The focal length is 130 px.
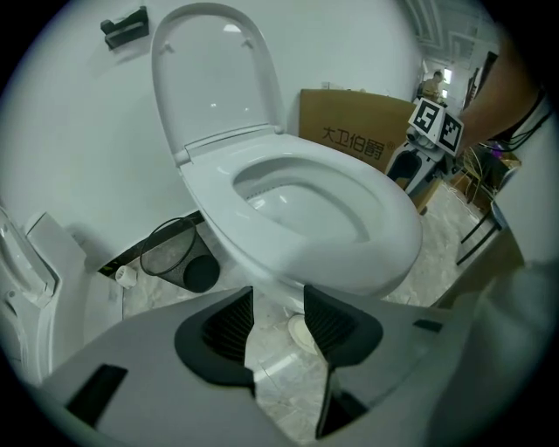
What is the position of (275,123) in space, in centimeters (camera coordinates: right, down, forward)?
(-1.3, -37.4, 42.4)

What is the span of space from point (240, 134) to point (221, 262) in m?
0.571

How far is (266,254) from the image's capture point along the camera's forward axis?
0.441ft

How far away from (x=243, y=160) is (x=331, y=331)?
0.365 meters

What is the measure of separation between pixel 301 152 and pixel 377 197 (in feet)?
0.761

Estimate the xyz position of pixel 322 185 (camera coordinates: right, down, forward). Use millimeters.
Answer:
(122, -108, 354)

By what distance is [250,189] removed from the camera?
0.406 metres

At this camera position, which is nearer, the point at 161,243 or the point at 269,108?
the point at 269,108

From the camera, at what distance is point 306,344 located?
13.99 inches

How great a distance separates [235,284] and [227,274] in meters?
0.065

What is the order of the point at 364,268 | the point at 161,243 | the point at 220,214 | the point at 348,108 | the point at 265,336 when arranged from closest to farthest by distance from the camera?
the point at 364,268, the point at 220,214, the point at 265,336, the point at 348,108, the point at 161,243

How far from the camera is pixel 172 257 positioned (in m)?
0.631

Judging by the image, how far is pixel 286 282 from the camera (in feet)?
0.360

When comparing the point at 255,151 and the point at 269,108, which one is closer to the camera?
the point at 255,151

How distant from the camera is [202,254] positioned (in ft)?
1.514

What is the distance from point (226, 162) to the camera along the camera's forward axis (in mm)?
304

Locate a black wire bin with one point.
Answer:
(171, 254)

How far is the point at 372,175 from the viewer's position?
0.778 feet
